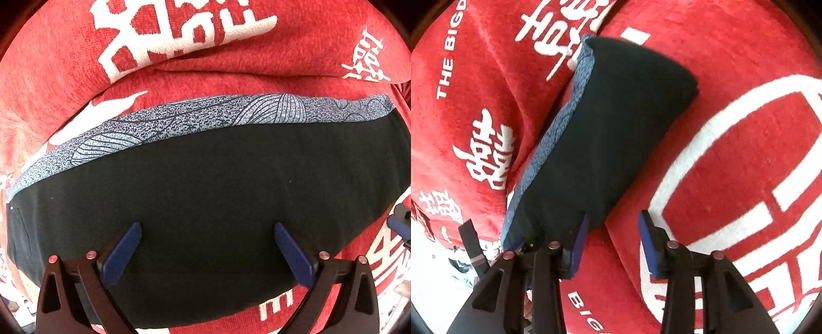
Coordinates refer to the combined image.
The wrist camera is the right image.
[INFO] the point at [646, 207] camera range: 4.7 in.
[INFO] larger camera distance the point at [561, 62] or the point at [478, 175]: The point at [478, 175].
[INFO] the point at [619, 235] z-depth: 5.8 in.
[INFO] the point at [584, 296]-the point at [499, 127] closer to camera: The point at [584, 296].
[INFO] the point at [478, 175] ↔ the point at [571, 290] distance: 12.3 in.
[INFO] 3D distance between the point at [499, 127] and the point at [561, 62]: 6.1 in.
